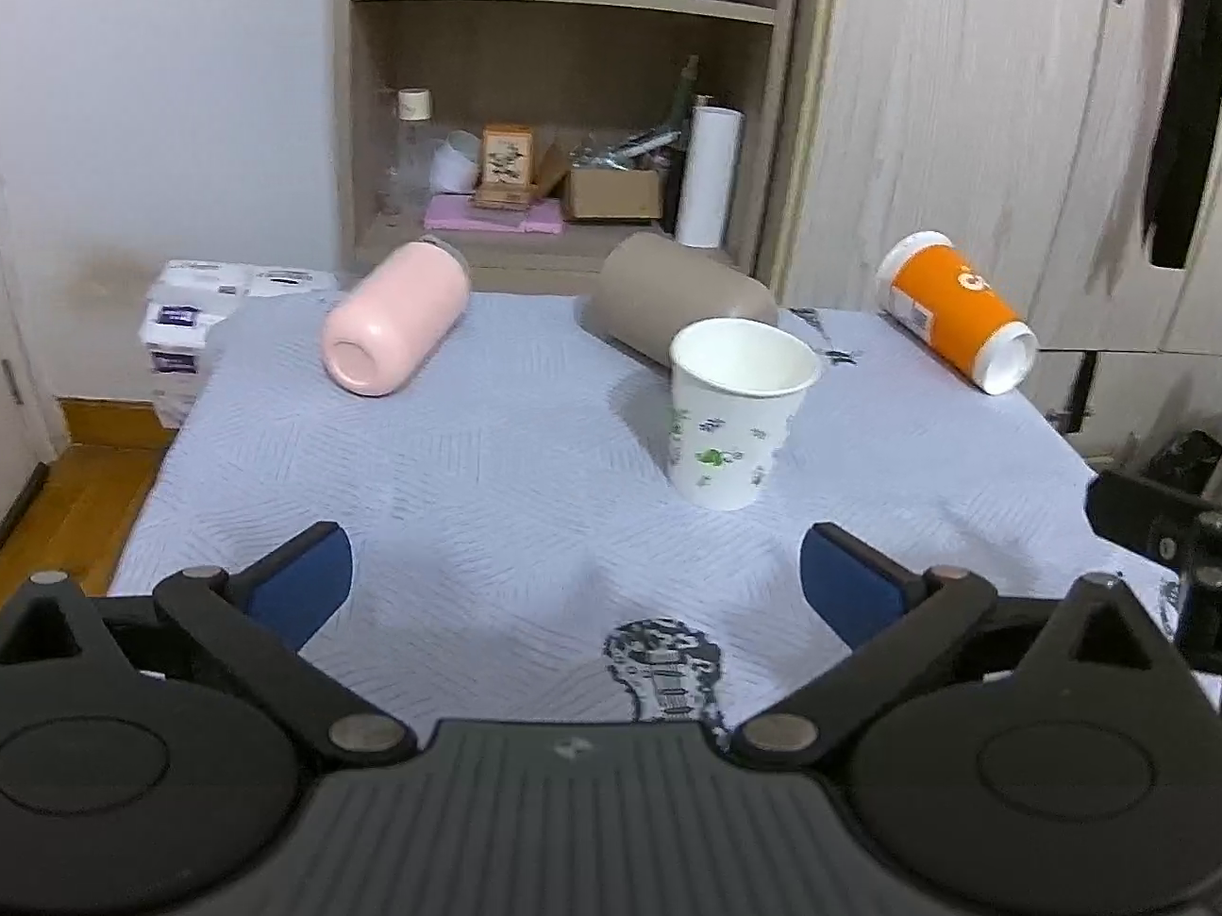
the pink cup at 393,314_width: 2.5in.
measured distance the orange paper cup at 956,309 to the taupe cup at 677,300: 9.3in.
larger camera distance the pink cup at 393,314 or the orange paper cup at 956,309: The orange paper cup.
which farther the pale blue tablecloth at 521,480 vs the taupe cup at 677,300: The taupe cup.
